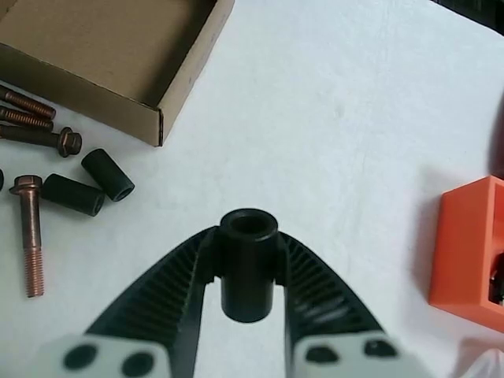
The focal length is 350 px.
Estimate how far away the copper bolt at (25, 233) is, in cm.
21.1
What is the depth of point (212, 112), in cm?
28.3
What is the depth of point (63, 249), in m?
0.227
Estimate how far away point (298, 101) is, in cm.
30.6
